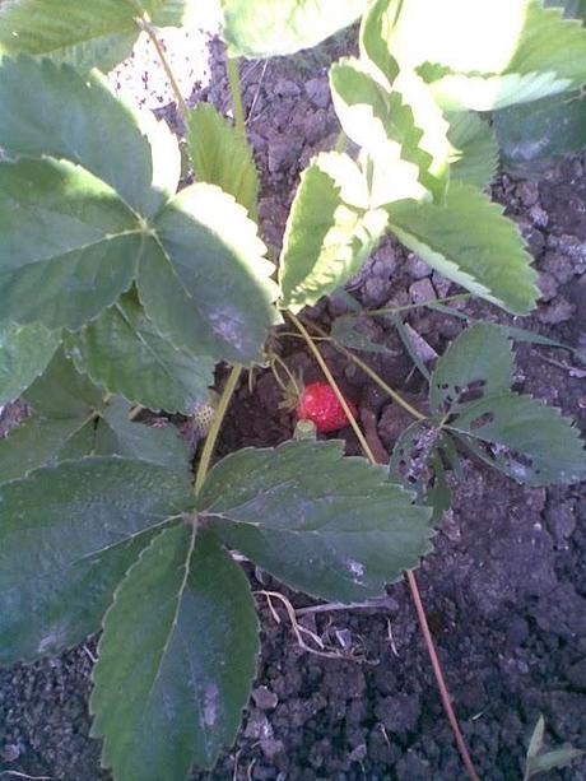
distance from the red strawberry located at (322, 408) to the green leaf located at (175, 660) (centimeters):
14.6
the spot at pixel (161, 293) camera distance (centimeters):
43.7
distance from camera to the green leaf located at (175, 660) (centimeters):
44.4
